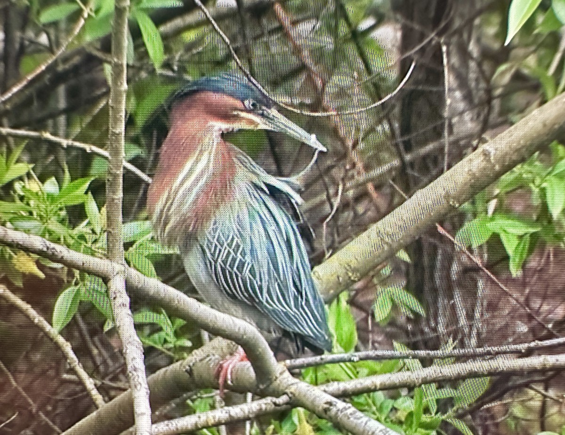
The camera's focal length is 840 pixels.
| Distance (the bare twig at pixel (x=495, y=279), the green leaf at pixel (x=343, y=323)) | 0.128m |
| lens-to-green heron distance | 0.680m |
| Distance (the green heron at pixel (x=235, y=212), the surface at (x=189, y=159)) | 0.057m |
| estimated depth of the surface at (x=430, y=288) | 0.682m |
| the bare twig at pixel (x=495, y=279) camera distance | 0.678m |
